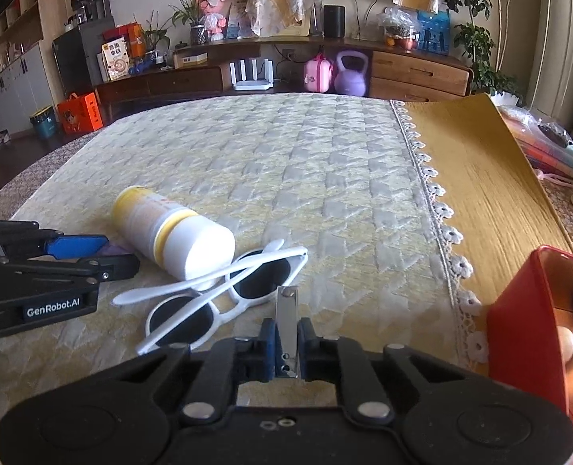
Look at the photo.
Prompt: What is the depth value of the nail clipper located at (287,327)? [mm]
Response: Around 113 millimeters

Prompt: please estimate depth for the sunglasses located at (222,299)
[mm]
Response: Around 188 millimeters

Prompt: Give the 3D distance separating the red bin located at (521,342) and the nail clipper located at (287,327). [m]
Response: Around 0.128 meters

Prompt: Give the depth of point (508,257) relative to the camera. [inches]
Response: Around 8.2 inches

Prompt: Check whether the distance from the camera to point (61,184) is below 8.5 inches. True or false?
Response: False

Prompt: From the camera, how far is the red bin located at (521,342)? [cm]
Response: Around 11.4 centimeters

